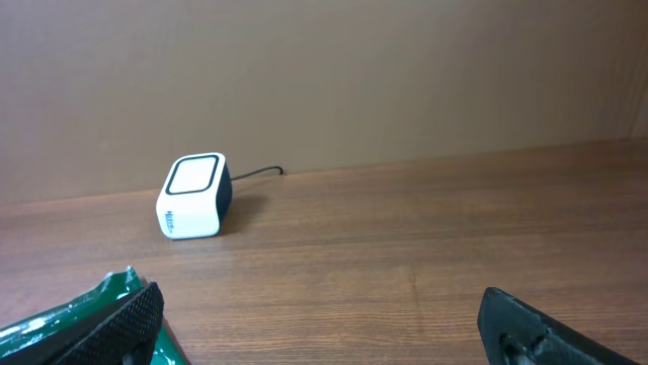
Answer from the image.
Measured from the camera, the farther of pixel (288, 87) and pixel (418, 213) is pixel (288, 87).
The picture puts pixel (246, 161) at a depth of 24.9 in.
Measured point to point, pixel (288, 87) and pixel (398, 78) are 7.4 in apart.
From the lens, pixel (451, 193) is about 19.3 in away.
